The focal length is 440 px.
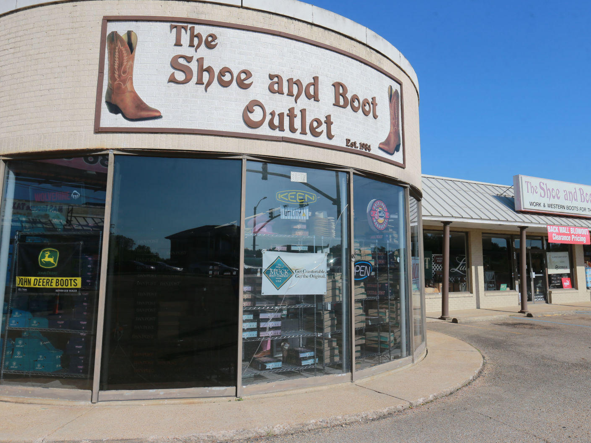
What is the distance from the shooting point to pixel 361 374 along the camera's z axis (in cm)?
700

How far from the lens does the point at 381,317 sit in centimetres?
767

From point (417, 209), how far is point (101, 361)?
6708 mm

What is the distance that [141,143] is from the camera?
6161 millimetres

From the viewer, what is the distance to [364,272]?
749 cm

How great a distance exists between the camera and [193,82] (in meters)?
6.36

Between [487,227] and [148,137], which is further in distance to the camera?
[487,227]

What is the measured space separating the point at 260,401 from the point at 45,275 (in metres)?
3.45

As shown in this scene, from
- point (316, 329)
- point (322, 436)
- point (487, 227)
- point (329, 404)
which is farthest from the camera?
point (487, 227)

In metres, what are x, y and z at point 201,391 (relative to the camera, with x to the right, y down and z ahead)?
(-1.24, 2.25, 5.91)

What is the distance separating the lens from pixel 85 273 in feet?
20.1

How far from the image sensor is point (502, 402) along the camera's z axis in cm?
597

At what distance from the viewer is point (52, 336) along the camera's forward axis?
6.19 metres

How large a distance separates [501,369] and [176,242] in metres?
6.09

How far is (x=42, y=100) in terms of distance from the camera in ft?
21.1

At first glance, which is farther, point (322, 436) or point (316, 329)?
point (316, 329)

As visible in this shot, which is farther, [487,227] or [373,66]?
[487,227]

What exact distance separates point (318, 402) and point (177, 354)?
198 cm

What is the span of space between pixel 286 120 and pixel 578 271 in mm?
20218

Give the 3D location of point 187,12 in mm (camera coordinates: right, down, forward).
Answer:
(-1585, -3077, 6485)

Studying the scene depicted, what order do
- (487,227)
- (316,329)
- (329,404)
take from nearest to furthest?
(329,404) < (316,329) < (487,227)

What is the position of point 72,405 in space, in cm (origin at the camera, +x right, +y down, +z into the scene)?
(-283, 233, 571)

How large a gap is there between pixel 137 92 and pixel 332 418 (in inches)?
199
